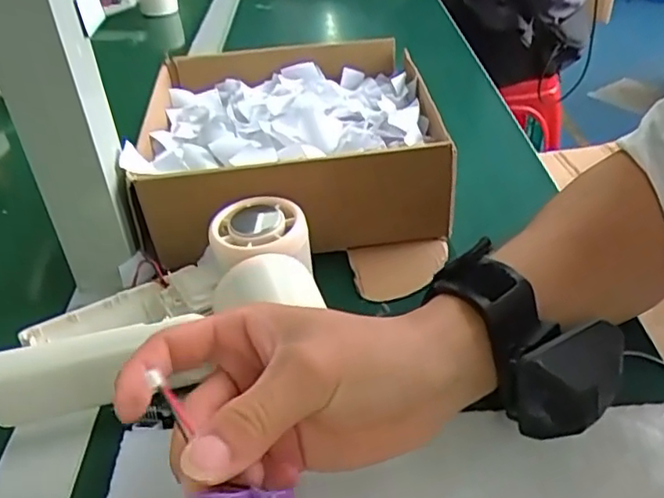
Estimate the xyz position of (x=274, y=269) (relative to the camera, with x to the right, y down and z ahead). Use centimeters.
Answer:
(-3.1, 1.1, 33.4)

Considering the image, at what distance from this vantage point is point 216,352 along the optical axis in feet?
0.814

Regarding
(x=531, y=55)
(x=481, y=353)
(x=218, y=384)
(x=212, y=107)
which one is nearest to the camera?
(x=218, y=384)

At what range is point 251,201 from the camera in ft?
1.224

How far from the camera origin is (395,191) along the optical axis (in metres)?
0.387

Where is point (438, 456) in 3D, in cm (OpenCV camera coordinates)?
(4.8, 9.3, 27.7)

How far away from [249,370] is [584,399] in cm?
13.0

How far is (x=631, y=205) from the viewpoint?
1.058 ft

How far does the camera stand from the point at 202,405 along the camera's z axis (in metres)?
0.233

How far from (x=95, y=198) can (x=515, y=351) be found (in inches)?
9.88

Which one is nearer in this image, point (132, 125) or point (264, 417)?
point (264, 417)

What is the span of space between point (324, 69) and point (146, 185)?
0.822 feet

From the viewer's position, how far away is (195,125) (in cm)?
46.2

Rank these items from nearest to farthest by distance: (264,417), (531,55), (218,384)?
1. (264,417)
2. (218,384)
3. (531,55)

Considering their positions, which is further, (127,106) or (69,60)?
(127,106)

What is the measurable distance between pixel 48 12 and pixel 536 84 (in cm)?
125.9

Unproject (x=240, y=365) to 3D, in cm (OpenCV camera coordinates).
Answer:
(-3.6, 4.6, 24.7)

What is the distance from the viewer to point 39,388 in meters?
0.286

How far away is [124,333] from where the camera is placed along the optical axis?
295mm

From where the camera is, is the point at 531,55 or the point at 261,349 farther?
the point at 531,55

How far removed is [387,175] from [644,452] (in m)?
0.200

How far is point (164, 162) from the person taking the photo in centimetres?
40.0

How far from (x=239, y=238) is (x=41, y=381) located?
0.121 meters
